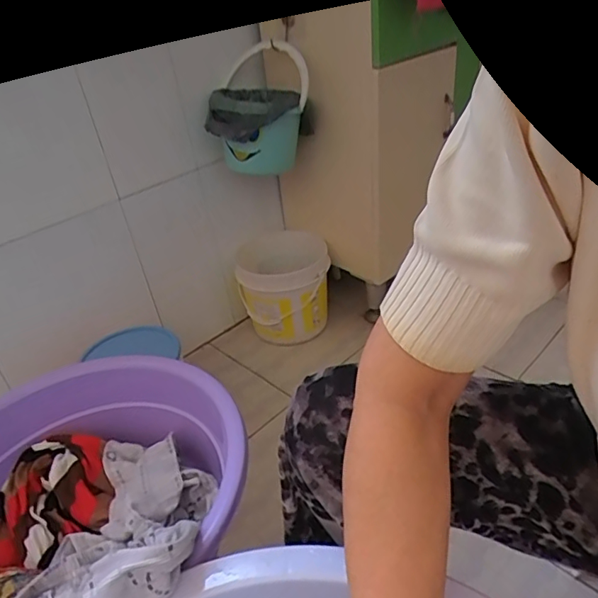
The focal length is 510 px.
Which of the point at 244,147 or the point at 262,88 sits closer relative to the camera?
the point at 244,147

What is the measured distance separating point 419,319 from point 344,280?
1.091 meters

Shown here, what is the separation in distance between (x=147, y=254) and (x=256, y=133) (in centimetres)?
34.4

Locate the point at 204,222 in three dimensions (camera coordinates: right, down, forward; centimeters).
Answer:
(-20.5, -16.5, 110.2)

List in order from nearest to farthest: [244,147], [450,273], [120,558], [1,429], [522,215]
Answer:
[522,215] → [450,273] → [120,558] → [1,429] → [244,147]

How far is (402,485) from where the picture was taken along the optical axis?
0.283 m

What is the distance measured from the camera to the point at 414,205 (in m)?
1.012

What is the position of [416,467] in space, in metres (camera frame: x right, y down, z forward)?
(0.067, 0.096, 0.289)

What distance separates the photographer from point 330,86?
0.870m

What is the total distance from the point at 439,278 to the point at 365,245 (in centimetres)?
76.0

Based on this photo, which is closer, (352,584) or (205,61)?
(352,584)

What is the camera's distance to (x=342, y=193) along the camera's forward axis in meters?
1.002

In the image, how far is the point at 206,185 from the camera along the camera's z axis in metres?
1.054

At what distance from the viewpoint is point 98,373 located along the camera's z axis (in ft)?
2.083

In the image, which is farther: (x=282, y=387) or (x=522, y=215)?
(x=282, y=387)

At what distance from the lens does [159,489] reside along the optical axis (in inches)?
19.88

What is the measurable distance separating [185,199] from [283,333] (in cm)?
35.3

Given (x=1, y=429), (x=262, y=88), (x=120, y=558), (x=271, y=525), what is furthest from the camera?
(x=262, y=88)

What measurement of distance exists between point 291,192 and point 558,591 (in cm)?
84.6

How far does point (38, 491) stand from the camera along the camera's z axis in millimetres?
585

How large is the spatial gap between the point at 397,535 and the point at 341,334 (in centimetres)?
87.9

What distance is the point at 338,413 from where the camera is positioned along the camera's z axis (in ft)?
1.161

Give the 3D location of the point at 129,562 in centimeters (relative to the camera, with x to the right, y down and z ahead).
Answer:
(-11.4, 17.7, 34.1)
